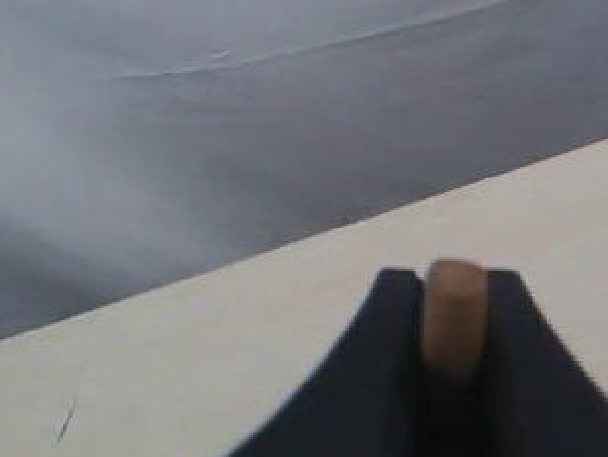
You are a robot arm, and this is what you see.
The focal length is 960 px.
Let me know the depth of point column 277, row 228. 96.0 centimetres
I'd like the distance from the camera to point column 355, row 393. 9.0 centimetres
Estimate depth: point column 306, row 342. 49.0 centimetres
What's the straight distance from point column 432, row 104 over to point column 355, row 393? 75.3 centimetres
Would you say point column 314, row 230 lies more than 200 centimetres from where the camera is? nope
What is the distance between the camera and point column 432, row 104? 82.6 centimetres
